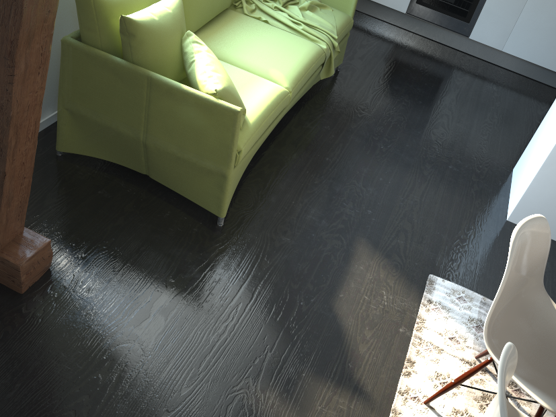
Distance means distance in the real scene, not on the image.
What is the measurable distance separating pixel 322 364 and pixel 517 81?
3.73 meters

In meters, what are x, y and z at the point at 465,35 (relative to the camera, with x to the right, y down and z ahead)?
(1.62, -1.49, 5.16)

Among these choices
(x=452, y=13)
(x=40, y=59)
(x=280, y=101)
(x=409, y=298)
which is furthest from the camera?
(x=452, y=13)

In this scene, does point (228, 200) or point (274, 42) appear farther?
point (274, 42)

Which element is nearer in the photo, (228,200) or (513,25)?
(228,200)

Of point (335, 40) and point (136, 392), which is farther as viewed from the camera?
point (335, 40)

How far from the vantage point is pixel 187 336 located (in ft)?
7.45

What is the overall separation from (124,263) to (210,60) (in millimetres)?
946

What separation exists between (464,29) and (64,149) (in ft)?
12.1

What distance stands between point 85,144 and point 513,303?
203 centimetres

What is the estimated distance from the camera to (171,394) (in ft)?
6.78

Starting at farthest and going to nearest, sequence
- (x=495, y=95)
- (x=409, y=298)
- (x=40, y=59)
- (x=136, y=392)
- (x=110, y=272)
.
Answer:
(x=495, y=95), (x=409, y=298), (x=110, y=272), (x=136, y=392), (x=40, y=59)

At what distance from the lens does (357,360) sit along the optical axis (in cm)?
237

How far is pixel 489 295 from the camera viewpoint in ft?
9.38

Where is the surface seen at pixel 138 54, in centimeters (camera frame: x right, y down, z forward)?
(-58, -64, 252)

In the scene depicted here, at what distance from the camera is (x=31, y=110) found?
6.13 ft

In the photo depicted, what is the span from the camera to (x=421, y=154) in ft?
12.3

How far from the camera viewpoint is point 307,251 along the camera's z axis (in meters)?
2.80

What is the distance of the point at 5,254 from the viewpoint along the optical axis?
2182 mm

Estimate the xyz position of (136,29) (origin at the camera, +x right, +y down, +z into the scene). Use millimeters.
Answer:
(-573, -725, 2459)

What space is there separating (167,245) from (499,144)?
8.45ft

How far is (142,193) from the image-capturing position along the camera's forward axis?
2843mm

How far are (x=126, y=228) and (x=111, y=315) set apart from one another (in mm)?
495
